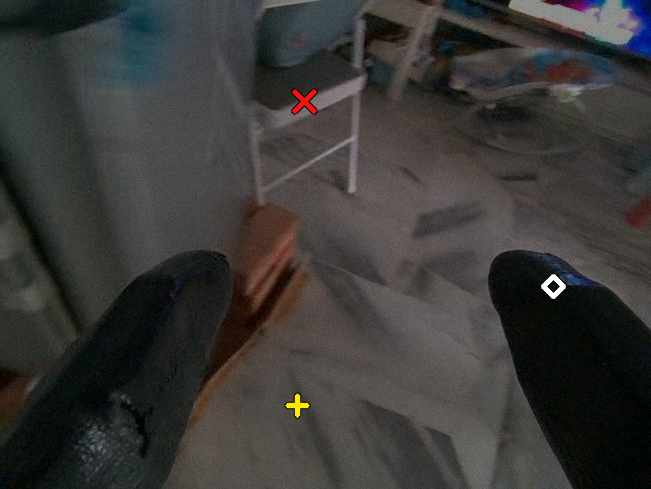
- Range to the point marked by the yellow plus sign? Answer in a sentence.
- The depth of the point marked by the yellow plus sign is 33.4 inches.
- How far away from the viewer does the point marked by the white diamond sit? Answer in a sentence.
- The point marked by the white diamond sits 3.1 inches from the camera.
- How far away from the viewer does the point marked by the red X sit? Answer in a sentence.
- The estimated depth of the point marked by the red X from the camera is 35.7 inches.
